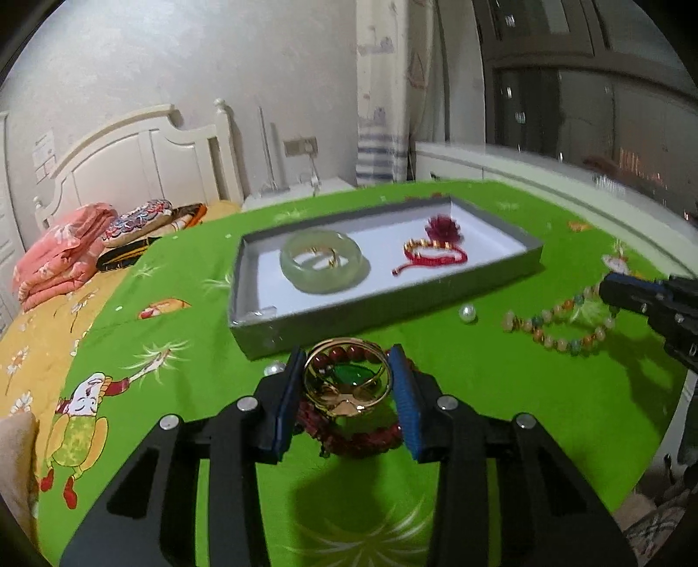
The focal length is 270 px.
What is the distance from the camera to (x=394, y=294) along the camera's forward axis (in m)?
0.186

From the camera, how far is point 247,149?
1.216m

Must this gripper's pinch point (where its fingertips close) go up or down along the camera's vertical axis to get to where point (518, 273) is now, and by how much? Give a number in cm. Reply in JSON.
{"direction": "up", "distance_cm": 4.8}

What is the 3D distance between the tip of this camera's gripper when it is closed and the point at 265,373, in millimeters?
73

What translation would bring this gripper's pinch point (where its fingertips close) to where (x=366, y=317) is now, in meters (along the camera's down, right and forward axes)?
(-0.013, 0.013, 0.061)

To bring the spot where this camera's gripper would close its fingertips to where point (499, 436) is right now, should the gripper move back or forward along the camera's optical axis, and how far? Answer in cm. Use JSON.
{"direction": "back", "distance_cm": 6.7}

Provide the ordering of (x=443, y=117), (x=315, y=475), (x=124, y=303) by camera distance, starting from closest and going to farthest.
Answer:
(x=315, y=475)
(x=124, y=303)
(x=443, y=117)

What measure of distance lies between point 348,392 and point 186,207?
1349 mm

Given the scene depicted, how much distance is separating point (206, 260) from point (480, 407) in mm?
355

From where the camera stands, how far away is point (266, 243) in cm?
31.3

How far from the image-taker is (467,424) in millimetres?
65

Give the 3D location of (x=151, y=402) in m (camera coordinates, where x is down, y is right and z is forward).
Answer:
(0.086, -0.148, 0.148)

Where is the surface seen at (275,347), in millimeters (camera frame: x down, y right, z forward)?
(43, -52, 182)

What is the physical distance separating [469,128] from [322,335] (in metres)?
1.208

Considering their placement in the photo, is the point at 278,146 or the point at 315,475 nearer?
the point at 315,475

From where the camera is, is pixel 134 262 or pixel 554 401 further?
pixel 134 262

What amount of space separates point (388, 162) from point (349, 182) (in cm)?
41.2

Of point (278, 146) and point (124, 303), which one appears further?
point (278, 146)

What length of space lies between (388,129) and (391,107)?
10.6 cm

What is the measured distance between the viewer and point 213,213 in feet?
3.699

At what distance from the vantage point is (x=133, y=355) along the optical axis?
188 mm

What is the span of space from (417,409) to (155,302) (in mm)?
306

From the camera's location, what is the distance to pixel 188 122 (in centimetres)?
103.3

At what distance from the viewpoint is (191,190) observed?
3.949ft

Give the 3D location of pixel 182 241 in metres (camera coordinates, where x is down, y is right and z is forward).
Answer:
(-0.081, -0.297, 0.414)

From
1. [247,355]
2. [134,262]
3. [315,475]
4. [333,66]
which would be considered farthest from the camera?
[333,66]

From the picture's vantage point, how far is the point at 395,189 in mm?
508
